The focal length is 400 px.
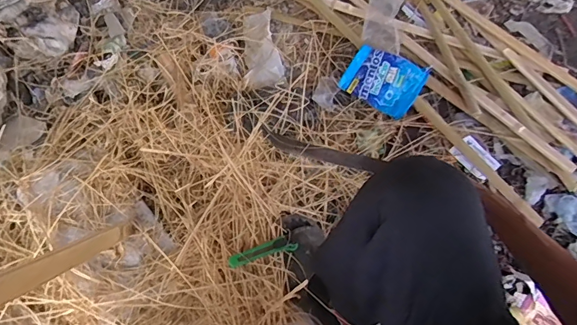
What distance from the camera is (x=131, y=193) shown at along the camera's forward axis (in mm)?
794

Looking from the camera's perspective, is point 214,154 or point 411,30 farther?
point 411,30

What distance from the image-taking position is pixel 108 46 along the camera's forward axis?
40.71 inches

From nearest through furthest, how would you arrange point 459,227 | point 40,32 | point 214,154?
point 459,227
point 214,154
point 40,32

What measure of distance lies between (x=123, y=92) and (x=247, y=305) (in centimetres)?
53.4

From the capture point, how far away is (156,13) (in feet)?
3.601

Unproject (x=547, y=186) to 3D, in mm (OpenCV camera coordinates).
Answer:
(607, 55, 1009)

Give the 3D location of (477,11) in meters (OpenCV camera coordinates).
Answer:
(0.538, -0.436, 1.188)

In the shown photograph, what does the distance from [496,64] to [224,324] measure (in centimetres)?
95.1

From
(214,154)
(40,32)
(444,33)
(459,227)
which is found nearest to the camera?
(459,227)

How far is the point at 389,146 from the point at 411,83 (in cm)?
17.3

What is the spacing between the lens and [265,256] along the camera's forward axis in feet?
2.643

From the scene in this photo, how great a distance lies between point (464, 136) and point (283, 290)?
0.594 m

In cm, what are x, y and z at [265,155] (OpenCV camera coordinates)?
(-5.4, -1.7, 91.2)

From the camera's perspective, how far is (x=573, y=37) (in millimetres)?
1156

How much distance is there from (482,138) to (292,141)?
0.488m

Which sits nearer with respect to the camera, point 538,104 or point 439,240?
point 439,240

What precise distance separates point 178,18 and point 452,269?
96.4cm

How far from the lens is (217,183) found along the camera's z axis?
2.741 feet

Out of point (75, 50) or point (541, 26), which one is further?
point (541, 26)

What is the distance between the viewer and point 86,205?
76.3cm

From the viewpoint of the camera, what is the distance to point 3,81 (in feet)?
2.917

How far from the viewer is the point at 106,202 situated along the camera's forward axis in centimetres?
77.2
